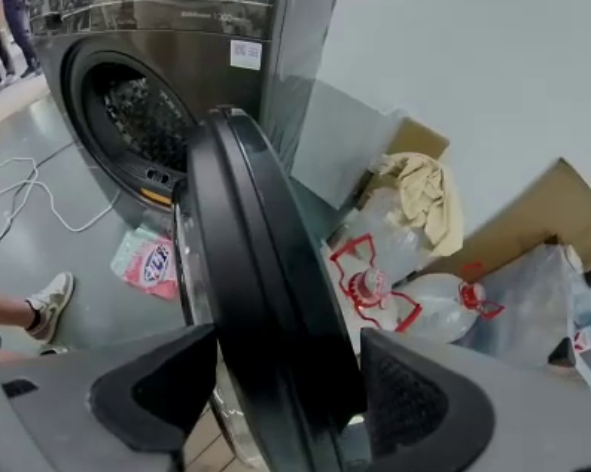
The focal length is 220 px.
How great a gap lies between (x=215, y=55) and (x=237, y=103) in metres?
0.071

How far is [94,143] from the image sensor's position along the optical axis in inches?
18.24

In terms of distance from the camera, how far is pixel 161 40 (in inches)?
8.00

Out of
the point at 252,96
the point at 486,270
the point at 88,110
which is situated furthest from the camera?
the point at 486,270

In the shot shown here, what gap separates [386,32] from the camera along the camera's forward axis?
22.97 inches

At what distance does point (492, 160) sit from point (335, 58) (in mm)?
729

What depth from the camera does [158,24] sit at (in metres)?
0.183

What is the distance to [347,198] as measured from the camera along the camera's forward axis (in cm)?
104.5

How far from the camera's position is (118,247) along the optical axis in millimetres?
745

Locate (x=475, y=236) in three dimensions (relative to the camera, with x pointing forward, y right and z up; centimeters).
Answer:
(86.6, 81.5, -1.4)

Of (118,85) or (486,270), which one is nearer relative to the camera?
(118,85)

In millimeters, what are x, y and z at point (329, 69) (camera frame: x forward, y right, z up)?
(795, 151, 699)

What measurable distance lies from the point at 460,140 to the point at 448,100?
15.7 centimetres

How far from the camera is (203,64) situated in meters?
0.231

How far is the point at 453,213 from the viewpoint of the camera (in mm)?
525

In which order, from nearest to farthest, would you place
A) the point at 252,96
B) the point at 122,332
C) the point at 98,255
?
1. the point at 252,96
2. the point at 122,332
3. the point at 98,255

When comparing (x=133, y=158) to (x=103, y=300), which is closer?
(x=133, y=158)

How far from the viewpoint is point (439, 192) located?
53.7 centimetres

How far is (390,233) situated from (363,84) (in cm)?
61.7

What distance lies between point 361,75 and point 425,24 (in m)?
0.310

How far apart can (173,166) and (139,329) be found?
1.822 ft

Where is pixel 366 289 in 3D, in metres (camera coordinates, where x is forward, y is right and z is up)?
(0.405, 0.132, -0.100)
